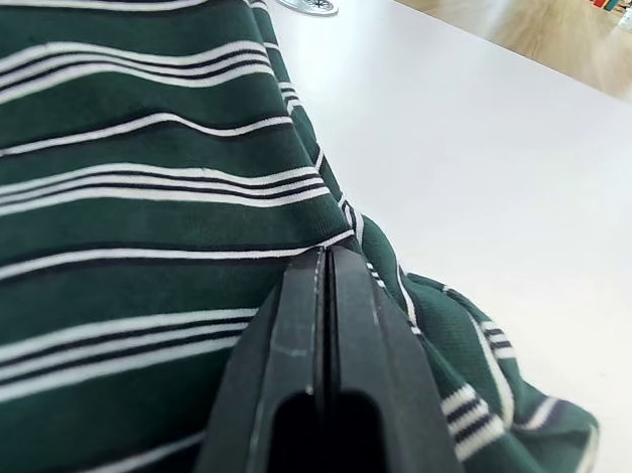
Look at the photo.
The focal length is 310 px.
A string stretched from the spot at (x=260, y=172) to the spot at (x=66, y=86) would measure 65 mm.
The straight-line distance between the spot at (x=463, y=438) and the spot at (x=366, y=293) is 39 mm.
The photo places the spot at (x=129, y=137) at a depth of 97 mm.
